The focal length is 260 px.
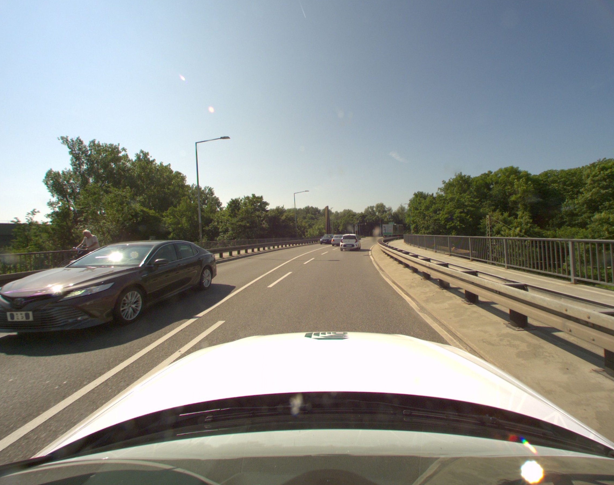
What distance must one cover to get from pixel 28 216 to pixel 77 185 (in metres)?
13.5

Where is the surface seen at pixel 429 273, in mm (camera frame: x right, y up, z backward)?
(3018, -740, -6281)

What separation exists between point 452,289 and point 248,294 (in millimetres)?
5063

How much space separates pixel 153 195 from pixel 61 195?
54.5 feet

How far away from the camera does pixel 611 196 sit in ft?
155

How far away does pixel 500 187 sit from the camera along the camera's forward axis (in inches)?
2403

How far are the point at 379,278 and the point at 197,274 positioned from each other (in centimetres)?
560

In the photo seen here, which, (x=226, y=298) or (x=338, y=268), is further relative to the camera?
(x=338, y=268)

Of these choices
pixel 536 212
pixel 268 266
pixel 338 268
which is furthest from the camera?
pixel 536 212

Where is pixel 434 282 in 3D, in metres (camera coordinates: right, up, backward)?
(3.53, -1.08, -7.06)

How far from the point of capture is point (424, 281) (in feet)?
24.2

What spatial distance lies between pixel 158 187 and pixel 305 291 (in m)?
74.9

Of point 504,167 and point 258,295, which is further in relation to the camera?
point 504,167

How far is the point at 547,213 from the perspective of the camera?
60.5m

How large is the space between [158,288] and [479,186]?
77752 millimetres

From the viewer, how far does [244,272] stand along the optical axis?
11190mm

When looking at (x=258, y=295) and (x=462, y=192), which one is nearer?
(x=258, y=295)

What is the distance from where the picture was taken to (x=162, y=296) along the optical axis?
5834 mm

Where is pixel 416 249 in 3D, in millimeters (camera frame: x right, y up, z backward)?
(7731, -506, -17889)

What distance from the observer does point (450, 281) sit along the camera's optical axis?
16.5 ft

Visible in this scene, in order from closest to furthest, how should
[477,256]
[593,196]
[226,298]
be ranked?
[226,298] < [477,256] < [593,196]

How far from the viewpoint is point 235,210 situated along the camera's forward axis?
4521 cm

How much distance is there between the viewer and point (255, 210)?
46.2 m
